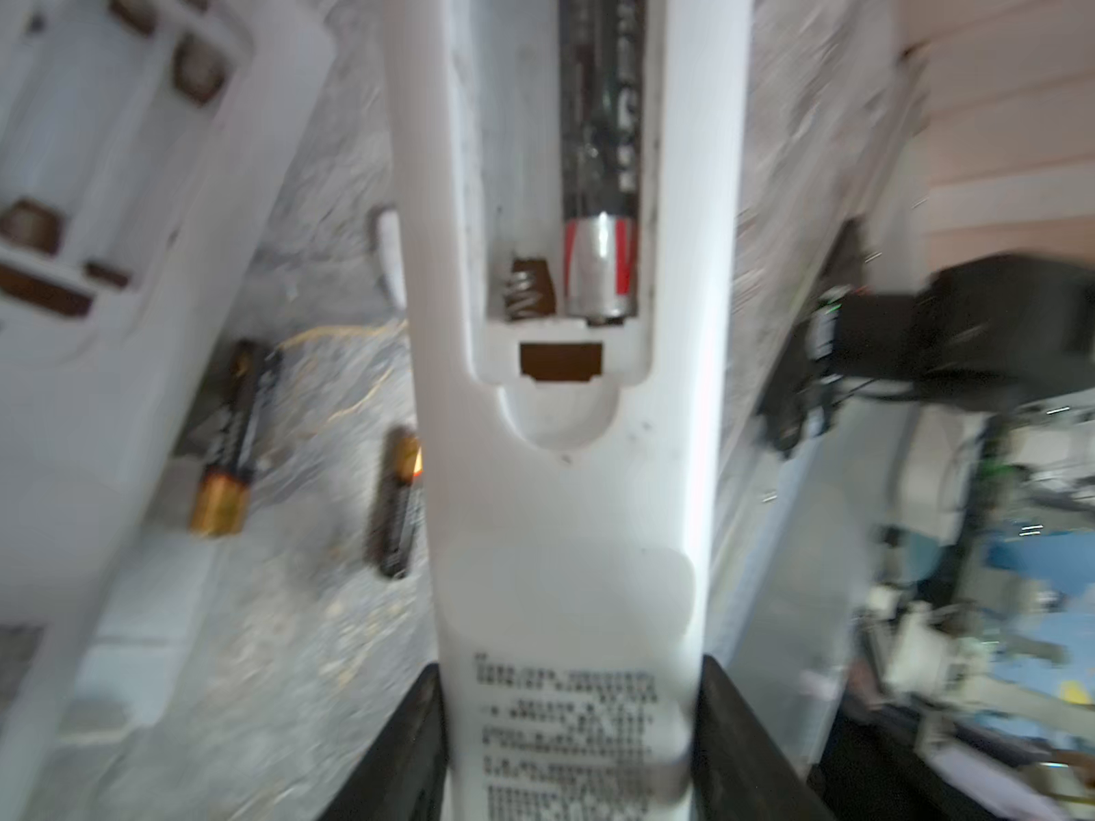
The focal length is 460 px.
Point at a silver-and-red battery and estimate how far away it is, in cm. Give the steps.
Location: (601, 254)
Opposite edges: (563, 266), (634, 269)
Size in the image = √((634 − 563)² + (269 − 266)²) = 71 px
Actual size ≈ 1.0 cm
Depth = focal length × actual size ÷ size in the image = 460 × 1.0 ÷ 71 = 6.5 cm
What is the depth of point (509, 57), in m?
0.06
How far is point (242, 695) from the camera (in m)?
0.13
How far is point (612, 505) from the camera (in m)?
0.07
